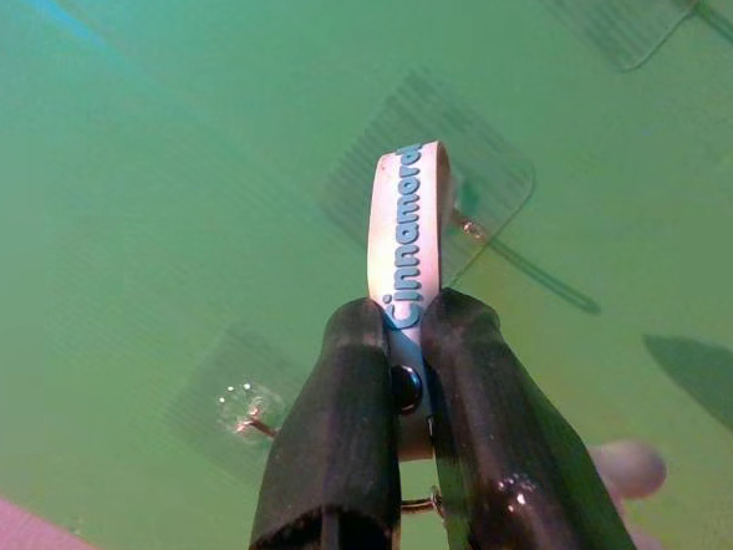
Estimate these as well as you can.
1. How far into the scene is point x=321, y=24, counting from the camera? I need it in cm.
15.3
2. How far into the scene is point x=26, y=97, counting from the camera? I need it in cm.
15.7
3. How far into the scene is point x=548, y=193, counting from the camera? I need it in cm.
16.5
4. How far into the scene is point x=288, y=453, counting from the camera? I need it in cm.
6.5
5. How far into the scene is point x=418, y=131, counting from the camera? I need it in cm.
16.1
